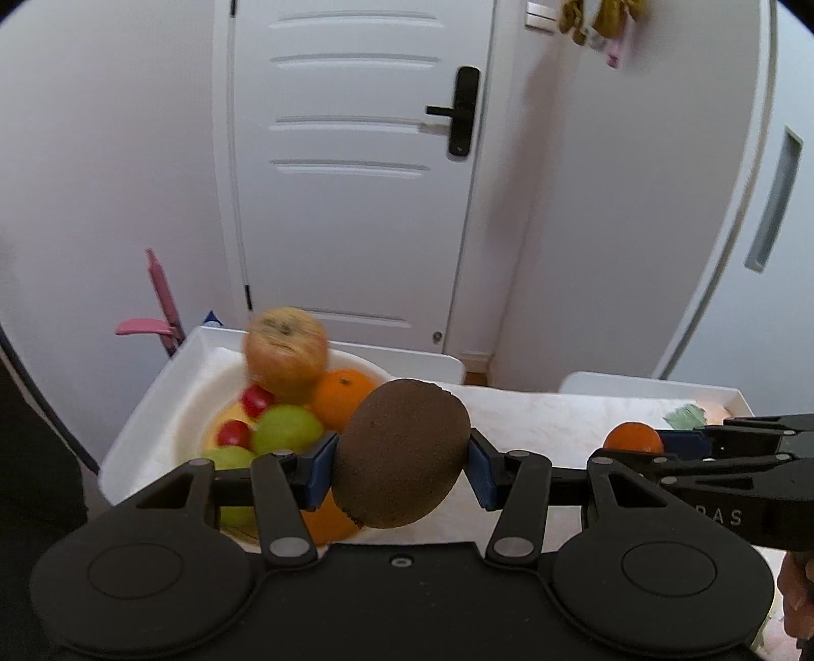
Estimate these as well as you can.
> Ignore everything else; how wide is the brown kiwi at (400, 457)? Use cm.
Around 4.4 cm across.
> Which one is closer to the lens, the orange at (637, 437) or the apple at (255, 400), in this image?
That would be the orange.
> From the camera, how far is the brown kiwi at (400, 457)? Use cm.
Roughly 12.4 cm.
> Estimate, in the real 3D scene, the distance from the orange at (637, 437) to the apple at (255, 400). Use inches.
About 10.9 in, straight-line.
